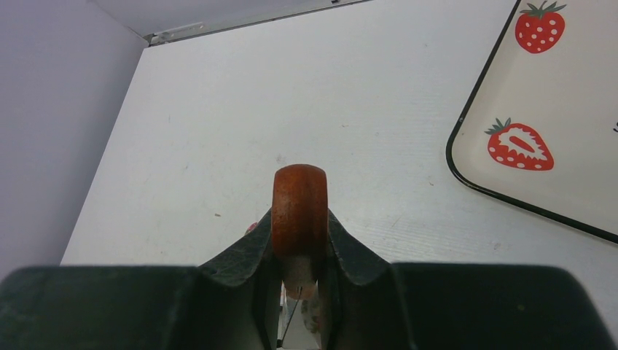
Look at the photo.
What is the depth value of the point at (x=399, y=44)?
42cm
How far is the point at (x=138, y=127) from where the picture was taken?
66cm
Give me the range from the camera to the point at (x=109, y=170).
66cm
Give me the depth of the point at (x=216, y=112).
56cm
